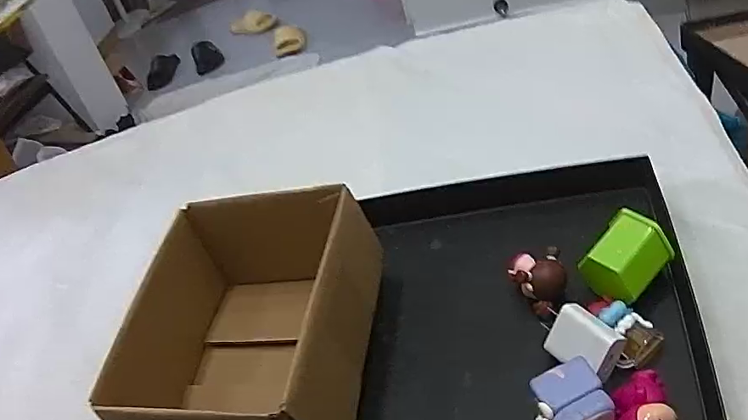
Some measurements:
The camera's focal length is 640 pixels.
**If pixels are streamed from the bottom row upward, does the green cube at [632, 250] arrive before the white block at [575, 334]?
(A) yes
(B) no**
(B)

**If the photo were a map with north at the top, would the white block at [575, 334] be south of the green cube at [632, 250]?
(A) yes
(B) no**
(A)

